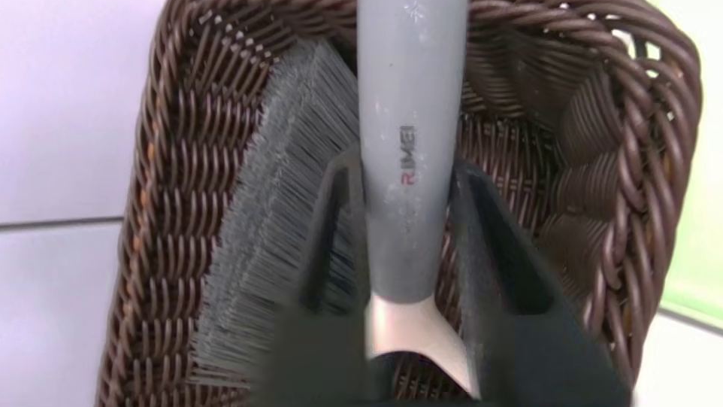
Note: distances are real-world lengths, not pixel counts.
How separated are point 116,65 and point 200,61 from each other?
34mm

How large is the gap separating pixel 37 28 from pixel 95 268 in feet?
0.34

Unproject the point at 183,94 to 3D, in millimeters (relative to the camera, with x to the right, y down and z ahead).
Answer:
(-78, -48, 212)

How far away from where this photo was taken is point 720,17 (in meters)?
0.19

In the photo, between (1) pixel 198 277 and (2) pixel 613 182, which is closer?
(2) pixel 613 182

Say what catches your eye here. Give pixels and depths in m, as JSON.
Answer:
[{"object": "white peeler", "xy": [411, 98], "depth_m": 0.104}, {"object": "brush", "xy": [281, 211], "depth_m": 0.172}]

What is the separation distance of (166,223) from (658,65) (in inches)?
7.86

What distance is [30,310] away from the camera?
0.661 feet

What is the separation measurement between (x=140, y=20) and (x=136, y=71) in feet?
0.07

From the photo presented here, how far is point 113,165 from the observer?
0.697ft

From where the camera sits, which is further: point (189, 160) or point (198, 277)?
point (198, 277)

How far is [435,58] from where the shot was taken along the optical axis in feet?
0.33

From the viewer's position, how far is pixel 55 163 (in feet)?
0.63

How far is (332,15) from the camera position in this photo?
168mm

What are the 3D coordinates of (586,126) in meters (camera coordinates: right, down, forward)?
(0.073, -0.025, 0.154)

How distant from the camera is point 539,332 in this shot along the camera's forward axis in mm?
76

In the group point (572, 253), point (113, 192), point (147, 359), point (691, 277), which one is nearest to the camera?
point (572, 253)

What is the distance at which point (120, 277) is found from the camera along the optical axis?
0.731ft
